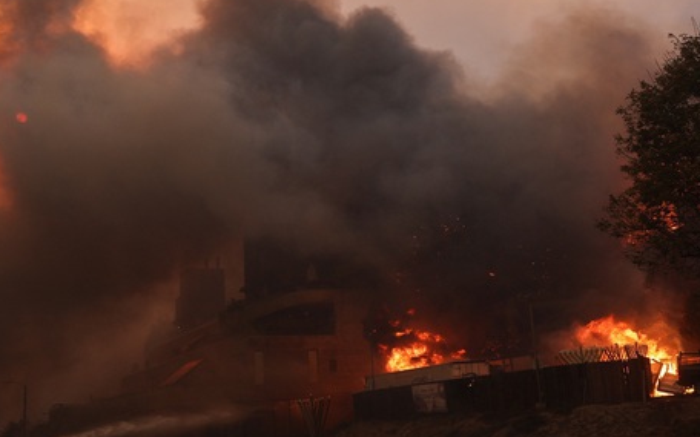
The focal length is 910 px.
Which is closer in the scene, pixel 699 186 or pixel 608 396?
pixel 699 186

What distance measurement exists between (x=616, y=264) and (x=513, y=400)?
57.9 ft

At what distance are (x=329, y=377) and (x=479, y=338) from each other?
12893 millimetres

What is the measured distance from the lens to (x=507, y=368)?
56656mm

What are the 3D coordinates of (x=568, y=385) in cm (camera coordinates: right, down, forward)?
(1007, 769, 4189)

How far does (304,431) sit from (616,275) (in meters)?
22.5

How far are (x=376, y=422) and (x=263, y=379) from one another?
15.1m

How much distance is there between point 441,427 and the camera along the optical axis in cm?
4661

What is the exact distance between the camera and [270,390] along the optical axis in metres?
65.3

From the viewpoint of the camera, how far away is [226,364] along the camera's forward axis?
65109 millimetres

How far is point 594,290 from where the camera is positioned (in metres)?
58.3

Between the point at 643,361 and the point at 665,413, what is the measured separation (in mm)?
4705

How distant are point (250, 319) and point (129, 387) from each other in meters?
13.6

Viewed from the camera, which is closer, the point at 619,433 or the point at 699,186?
the point at 699,186

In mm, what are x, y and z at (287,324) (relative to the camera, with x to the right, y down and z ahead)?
(-5068, 8638, 74502)

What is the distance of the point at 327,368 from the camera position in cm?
6899

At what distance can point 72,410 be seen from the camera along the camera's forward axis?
6354 centimetres

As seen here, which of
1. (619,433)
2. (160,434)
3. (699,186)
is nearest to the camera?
(699,186)

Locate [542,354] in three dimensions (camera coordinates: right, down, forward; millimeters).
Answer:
(12259, 8684, 57881)

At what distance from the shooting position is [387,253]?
6705cm

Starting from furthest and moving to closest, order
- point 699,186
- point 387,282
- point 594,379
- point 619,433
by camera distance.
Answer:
point 387,282 → point 594,379 → point 619,433 → point 699,186

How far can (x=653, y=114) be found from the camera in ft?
94.1

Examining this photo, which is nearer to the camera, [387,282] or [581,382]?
[581,382]
